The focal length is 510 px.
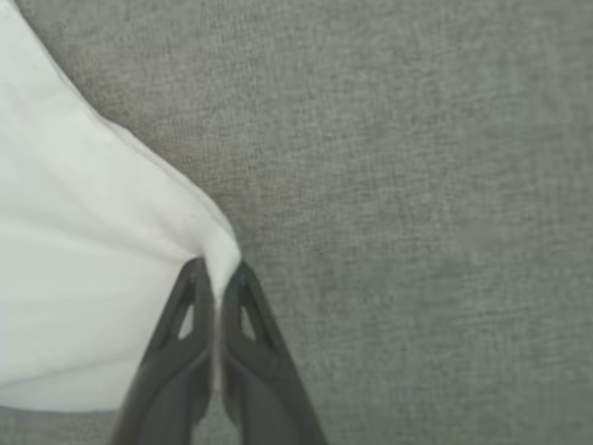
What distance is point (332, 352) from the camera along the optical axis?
14.1 centimetres

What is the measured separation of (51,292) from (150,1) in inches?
3.37

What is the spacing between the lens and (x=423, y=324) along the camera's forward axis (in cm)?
14.0

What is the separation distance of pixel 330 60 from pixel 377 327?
0.071 meters

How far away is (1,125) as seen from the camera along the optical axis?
132mm

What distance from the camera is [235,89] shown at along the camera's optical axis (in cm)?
13.7

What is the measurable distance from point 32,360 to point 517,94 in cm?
14.4

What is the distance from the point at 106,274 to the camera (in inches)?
5.04

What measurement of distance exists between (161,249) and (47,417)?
0.236ft

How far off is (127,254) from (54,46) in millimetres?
66

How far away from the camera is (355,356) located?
140 mm

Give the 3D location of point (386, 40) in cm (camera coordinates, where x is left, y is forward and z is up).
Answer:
(-2.2, 13.6, 4.7)

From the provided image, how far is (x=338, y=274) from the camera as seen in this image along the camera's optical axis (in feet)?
0.458

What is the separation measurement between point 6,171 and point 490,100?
13.1cm

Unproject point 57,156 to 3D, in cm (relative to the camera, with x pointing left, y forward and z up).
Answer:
(6.6, 13.1, 1.9)

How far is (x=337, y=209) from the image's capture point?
0.139 m

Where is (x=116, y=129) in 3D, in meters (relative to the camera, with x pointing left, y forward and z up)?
(0.049, 0.133, 0.026)

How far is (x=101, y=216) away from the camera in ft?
0.426
